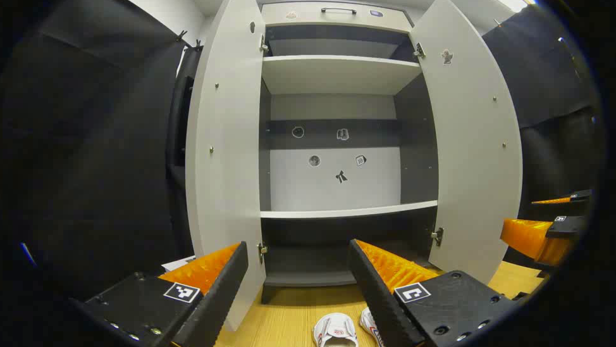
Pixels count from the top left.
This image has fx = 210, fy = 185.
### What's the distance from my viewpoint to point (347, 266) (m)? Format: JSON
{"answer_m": 0.508}

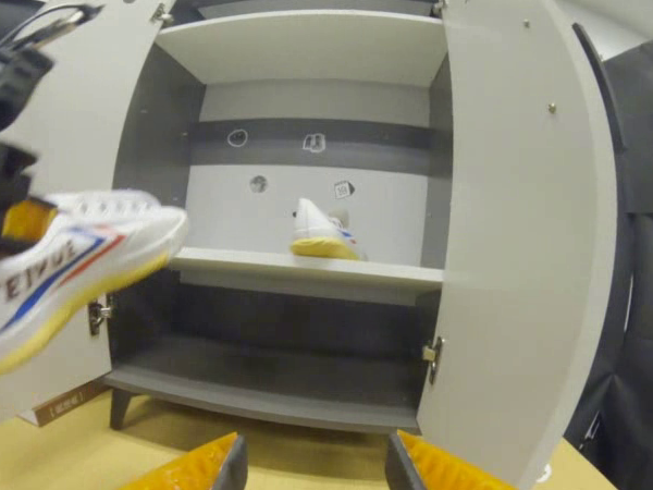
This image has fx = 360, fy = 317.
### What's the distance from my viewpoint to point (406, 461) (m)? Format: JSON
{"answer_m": 0.104}

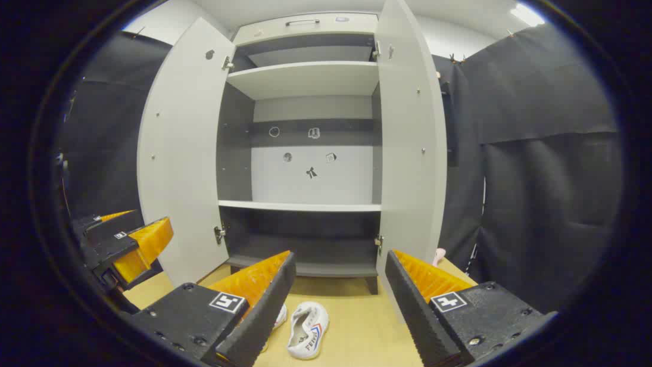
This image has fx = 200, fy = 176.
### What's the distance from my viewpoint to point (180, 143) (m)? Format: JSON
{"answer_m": 0.332}

